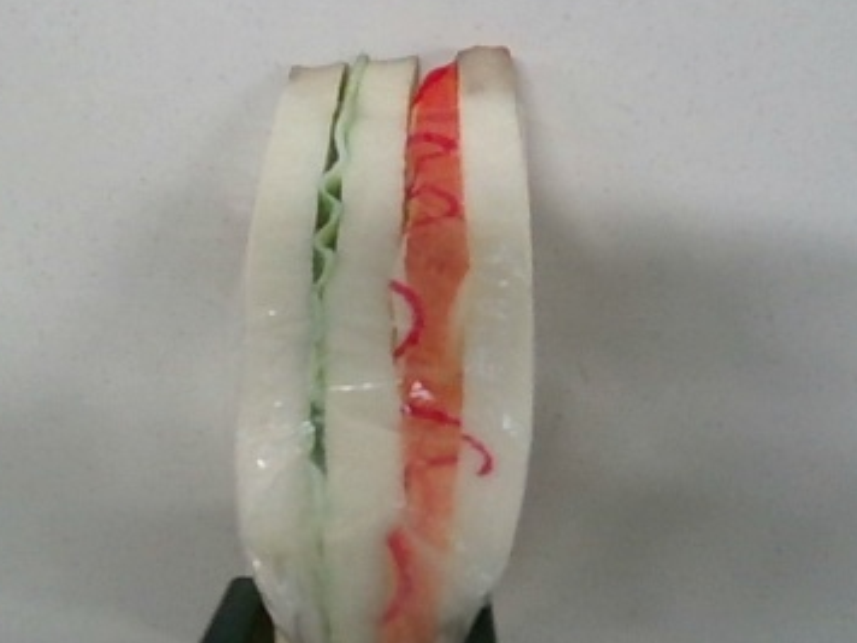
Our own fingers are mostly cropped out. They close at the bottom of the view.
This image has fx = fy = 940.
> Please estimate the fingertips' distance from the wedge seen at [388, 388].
4.7 cm.
